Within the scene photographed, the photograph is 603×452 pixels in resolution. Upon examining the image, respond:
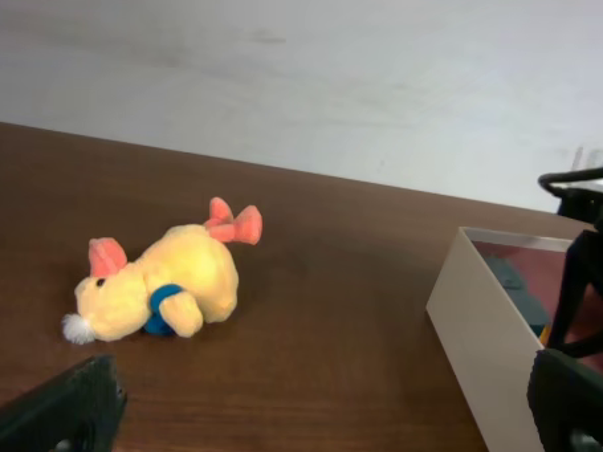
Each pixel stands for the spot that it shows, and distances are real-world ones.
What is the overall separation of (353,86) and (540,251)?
0.321 meters

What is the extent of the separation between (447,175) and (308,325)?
380mm

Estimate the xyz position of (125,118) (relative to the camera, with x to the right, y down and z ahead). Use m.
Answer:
(-0.233, -0.143, 0.586)

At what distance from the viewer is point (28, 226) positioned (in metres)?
0.406

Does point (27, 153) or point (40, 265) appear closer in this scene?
point (40, 265)

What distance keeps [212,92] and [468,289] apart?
41.0cm

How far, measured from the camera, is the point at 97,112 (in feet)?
1.909

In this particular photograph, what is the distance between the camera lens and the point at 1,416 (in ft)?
0.228

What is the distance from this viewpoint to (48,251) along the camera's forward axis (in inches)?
15.06

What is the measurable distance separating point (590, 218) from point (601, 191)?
0.020 meters

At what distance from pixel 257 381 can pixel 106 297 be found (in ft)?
0.379

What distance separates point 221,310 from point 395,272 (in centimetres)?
19.4

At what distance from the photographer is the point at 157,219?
1.491 ft

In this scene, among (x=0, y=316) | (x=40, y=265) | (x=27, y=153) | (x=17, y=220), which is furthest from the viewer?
(x=27, y=153)

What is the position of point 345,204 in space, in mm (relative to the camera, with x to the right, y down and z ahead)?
(58, -28, 557)

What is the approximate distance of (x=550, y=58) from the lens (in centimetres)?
54.4

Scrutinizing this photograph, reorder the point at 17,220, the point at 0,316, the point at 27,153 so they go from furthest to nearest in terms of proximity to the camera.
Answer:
the point at 27,153 > the point at 17,220 > the point at 0,316

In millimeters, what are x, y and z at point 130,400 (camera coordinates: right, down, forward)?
(-105, 108, 273)

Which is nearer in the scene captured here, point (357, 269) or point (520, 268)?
point (520, 268)

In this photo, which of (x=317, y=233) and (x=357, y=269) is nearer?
(x=357, y=269)

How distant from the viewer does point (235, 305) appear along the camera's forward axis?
0.344 metres

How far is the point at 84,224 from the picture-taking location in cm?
42.3

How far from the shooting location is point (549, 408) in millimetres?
86
